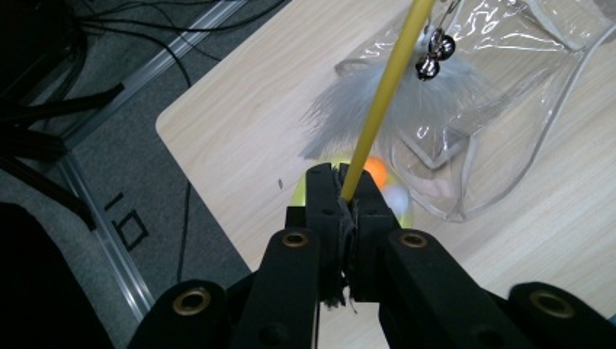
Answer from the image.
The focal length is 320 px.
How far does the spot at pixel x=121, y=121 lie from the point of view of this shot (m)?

Roughly 1.262 metres.

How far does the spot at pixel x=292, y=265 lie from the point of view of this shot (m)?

Roughly 0.066 metres.

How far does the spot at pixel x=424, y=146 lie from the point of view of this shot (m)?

Roughly 0.428 metres.

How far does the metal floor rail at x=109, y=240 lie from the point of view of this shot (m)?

Roughly 1.204 metres.

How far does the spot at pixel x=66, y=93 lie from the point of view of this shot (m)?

Roughly 1.331 metres.

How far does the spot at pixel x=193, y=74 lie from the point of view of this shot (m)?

Roughly 1.223 metres.

